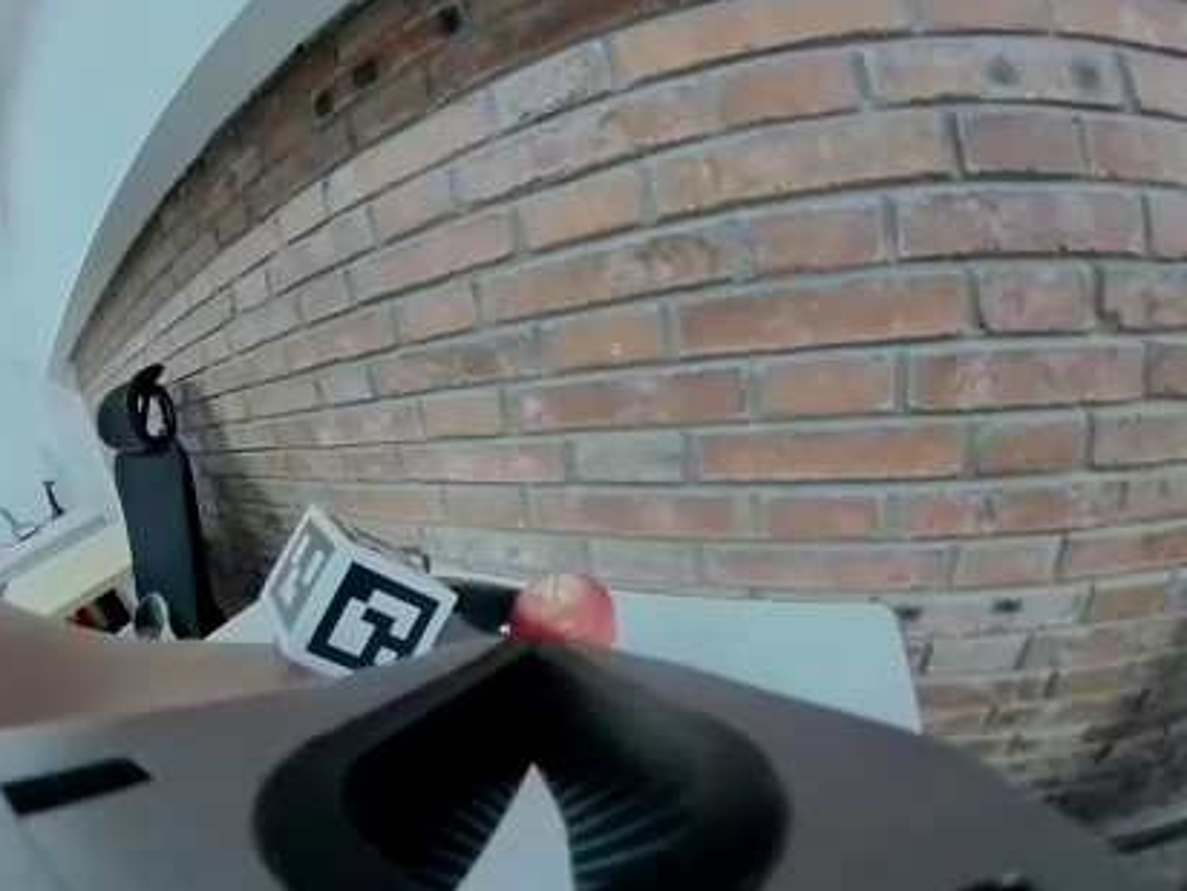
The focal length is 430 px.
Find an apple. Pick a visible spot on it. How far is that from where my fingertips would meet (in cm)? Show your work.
Where the fingertips would meet: at (536, 636), depth: about 10.7 cm
Apple: at (560, 609), depth: about 29.3 cm
Ahead = object depth - fingertip depth = 29.3 - 10.7 = 18.6 cm
Right of the fingertips: about 0.5 cm
Down from the fingertips: about 7.2 cm
Distance = sqrt(ahead^2 + right^2 + down^2) = sqrt(18.6^2 + 0.5^2 + 7.2^2) = 20.0 cm
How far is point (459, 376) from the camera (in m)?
0.457
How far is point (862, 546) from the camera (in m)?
0.342
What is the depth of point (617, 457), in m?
0.414
